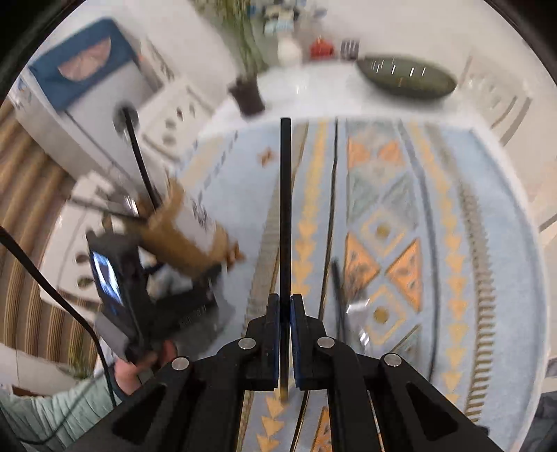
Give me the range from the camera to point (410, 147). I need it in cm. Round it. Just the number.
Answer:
29
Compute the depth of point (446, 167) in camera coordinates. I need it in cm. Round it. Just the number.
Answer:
25
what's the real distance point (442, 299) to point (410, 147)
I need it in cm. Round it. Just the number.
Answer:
25
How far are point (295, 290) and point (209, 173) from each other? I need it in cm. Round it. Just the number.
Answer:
30
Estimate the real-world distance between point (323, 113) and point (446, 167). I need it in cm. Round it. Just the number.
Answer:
28
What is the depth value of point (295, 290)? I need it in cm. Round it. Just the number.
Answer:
24
